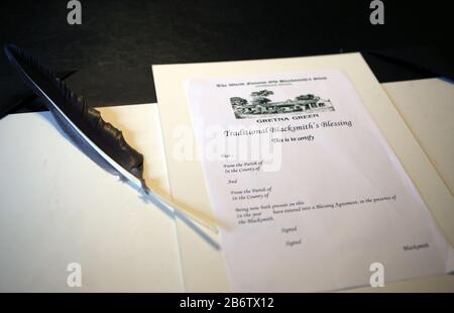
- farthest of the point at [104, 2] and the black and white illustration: the point at [104, 2]
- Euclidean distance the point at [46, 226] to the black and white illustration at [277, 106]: 28.8 centimetres
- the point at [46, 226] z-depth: 58.1 centimetres
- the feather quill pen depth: 62.8 centimetres
